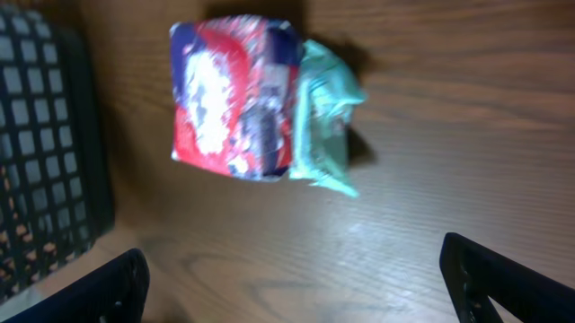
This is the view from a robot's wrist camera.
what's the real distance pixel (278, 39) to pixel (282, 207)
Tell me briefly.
Straight-line distance, pixel (278, 39) to pixel (282, 207): 17.2 cm.
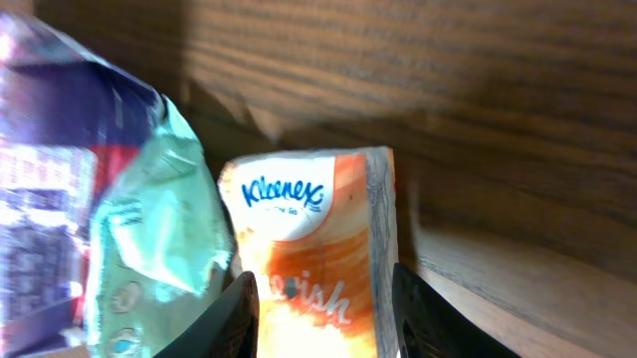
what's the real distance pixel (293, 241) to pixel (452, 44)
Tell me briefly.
Straight-line distance, pixel (293, 241) to pixel (452, 44): 7.9 cm.
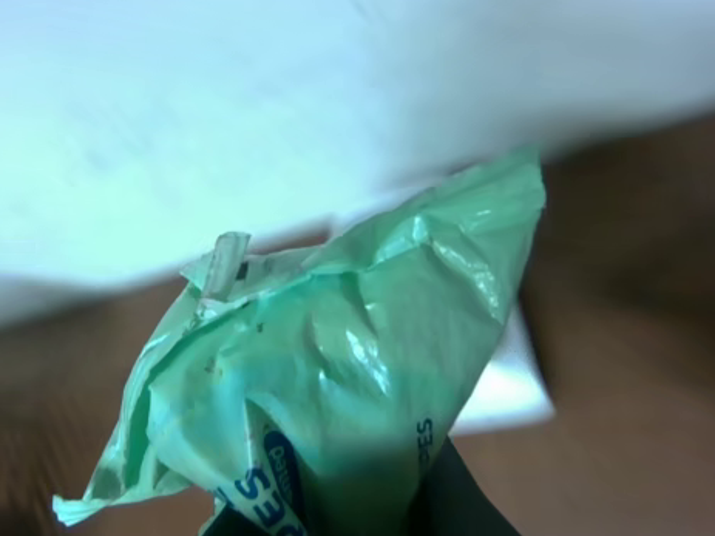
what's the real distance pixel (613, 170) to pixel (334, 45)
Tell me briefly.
Straight-line distance, pixel (613, 170) to pixel (334, 45): 19.7 cm.
